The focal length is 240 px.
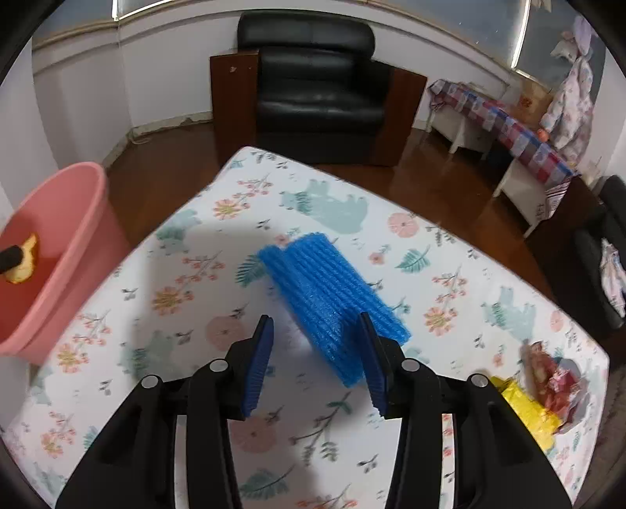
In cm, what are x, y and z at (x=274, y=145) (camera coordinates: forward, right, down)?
(95.5, -17.1, -48.6)

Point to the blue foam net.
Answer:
(329,298)

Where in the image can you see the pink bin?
(59, 274)

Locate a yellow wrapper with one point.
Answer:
[524,411]

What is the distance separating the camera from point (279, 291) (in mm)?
142

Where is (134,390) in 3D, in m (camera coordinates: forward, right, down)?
(0.055, -0.061, 0.045)

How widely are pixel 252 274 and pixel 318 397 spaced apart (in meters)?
0.083

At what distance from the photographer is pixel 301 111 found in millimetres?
827

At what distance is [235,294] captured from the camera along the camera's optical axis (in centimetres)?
13.9

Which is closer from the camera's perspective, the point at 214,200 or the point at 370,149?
the point at 214,200

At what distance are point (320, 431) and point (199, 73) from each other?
5.913 feet

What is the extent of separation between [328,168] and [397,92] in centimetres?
49.3

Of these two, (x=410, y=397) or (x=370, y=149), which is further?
(x=370, y=149)

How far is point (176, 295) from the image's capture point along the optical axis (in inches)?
5.19

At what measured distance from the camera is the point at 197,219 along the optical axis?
0.540 ft

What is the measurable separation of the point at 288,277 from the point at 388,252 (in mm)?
75

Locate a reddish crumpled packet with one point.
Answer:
(556,376)

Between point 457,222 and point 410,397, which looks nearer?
point 410,397

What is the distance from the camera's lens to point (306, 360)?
12.1cm

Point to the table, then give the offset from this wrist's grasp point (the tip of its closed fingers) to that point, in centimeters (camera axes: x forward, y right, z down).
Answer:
[274, 204], offset (5.3, -3.2, -7.8)

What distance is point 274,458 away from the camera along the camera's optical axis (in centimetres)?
8.7

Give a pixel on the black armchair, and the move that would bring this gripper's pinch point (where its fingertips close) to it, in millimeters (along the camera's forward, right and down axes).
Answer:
(317, 90), offset (763, 13, -787)

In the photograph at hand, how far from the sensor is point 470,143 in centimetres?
145.3
